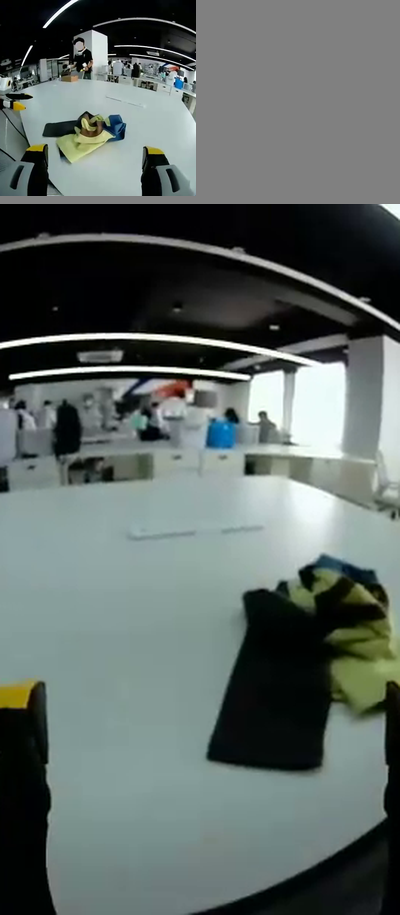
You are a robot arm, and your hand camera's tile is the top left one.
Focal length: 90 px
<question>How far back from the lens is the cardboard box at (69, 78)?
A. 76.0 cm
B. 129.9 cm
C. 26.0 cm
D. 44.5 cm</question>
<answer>B</answer>
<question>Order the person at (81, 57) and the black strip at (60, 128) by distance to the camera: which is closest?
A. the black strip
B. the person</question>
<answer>A</answer>
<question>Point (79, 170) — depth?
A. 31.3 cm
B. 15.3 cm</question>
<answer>B</answer>
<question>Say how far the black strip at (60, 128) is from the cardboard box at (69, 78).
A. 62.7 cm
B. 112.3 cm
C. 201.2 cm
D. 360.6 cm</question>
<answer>B</answer>
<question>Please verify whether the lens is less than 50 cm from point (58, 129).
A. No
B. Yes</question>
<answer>B</answer>
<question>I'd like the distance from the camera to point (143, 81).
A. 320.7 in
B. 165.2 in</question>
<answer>B</answer>
